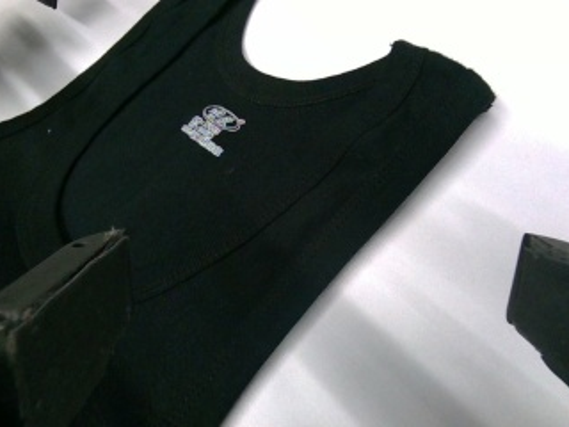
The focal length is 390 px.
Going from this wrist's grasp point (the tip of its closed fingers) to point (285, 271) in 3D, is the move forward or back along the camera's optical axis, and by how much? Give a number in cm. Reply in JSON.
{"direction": "forward", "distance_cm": 3.1}

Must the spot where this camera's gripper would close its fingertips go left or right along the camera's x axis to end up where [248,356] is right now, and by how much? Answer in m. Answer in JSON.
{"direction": "left", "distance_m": 0.020}

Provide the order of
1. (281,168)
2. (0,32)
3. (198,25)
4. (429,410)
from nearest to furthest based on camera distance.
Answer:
(429,410) < (281,168) < (198,25) < (0,32)

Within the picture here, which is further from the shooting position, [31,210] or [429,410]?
[31,210]

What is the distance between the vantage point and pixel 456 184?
146 millimetres

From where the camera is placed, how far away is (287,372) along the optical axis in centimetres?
13.0

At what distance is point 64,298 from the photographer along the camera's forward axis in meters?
0.063

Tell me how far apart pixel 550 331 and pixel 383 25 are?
16.5 centimetres

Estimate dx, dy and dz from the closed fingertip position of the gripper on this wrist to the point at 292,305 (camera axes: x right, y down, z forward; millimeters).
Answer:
(-5, 26, 25)

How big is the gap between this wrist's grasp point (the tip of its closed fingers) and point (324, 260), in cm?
3.2

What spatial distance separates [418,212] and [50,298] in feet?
0.401

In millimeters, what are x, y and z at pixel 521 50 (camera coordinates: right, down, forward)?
(103, -71, 168)

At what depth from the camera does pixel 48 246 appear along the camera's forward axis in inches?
6.95

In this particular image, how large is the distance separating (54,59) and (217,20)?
0.394 ft

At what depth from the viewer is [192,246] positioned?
0.158m

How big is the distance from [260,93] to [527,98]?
0.378 ft

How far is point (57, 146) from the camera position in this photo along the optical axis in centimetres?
20.9

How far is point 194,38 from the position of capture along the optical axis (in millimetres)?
223

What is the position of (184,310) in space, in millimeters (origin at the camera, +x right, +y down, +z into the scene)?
(-38, 37, 146)

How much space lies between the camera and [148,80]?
0.710 ft

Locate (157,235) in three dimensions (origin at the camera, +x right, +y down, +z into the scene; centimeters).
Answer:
(-5.5, 1.0, 16.5)

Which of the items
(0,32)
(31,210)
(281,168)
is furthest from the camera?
(0,32)

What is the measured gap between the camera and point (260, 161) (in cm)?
17.0

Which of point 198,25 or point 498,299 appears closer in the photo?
point 498,299

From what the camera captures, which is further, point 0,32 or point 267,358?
point 0,32

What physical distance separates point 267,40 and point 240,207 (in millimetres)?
105

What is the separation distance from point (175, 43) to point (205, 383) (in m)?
0.187
